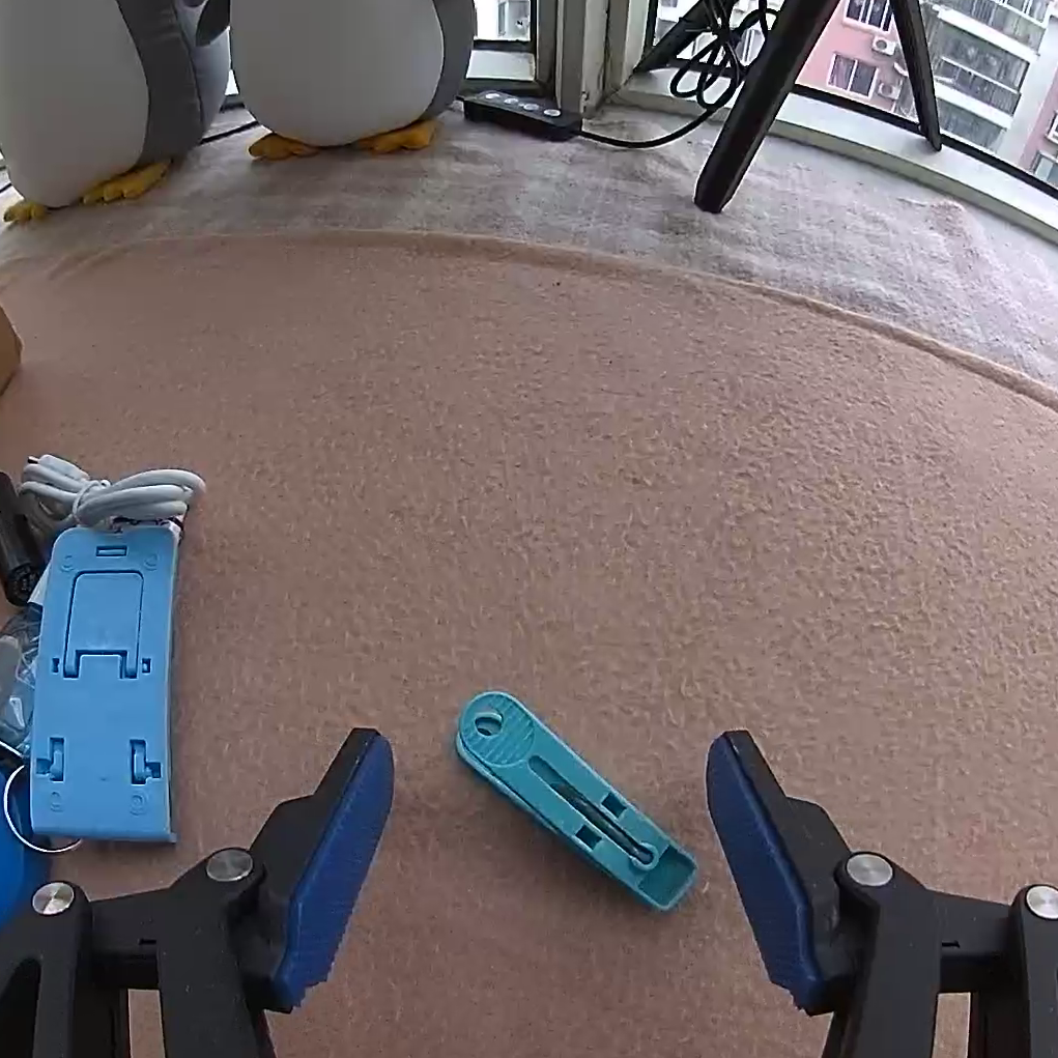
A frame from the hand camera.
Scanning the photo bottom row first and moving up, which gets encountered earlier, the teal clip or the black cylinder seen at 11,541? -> The teal clip.
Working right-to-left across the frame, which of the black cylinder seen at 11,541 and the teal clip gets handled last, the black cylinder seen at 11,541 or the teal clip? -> The black cylinder.
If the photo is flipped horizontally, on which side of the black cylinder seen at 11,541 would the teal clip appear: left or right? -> Left.
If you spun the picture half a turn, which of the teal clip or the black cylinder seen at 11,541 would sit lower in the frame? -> The black cylinder.
